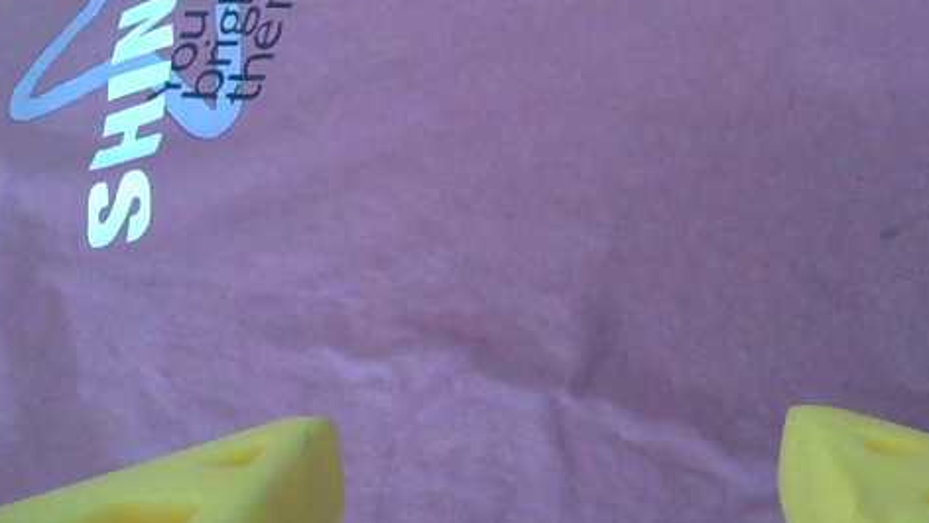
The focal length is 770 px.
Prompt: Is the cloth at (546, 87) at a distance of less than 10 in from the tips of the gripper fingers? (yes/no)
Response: Yes.

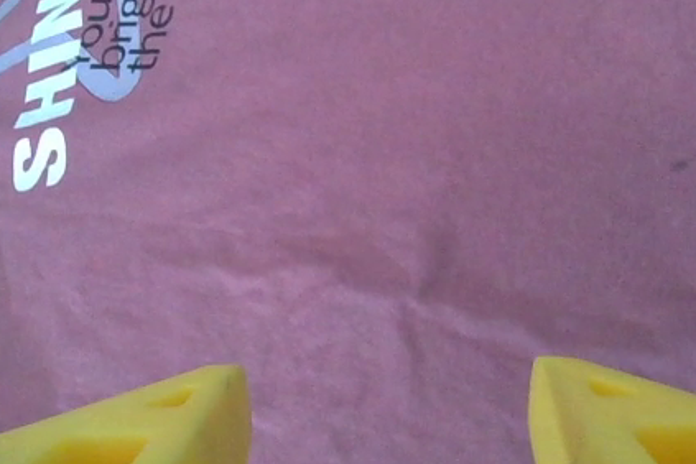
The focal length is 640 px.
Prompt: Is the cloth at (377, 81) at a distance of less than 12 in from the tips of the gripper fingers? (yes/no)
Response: Yes.

